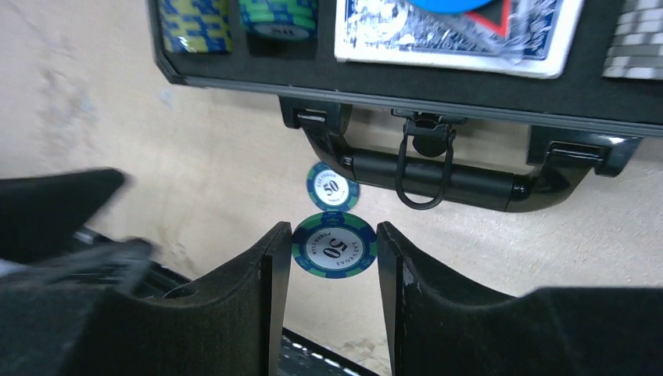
What distance separates the spot at (x=33, y=67) from the spot at (x=127, y=99)? Report lengths in mm. Answer: 133 mm
Please report the distance between the lens and the spot at (x=280, y=58). Report lengths in mm. Answer: 170 mm
What distance is the spot at (x=59, y=37) from the camera at? Report lengths in mm. Answer: 306 mm
